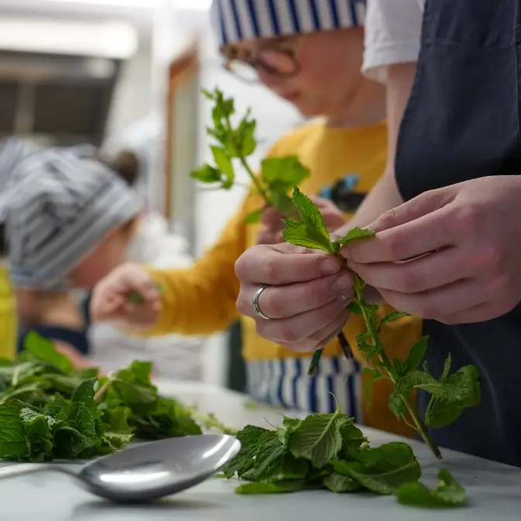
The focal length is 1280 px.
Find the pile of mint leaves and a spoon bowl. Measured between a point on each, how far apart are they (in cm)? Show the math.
Pile of mint leaves: at (334, 462), depth: about 80.4 cm
Spoon bowl: at (158, 468), depth: about 78.3 cm
Difference in the image plane: about 10.9 cm
Depth difference = 80.4 - 78.3 = 2.1 cm
Distance = sqrt(difference in the image plane^2 + depth difference^2) = sqrt(10.9^2 + 2.1^2) = 11.1 cm
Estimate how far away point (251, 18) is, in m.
1.309
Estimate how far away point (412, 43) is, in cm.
103.7
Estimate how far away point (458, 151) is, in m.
0.966
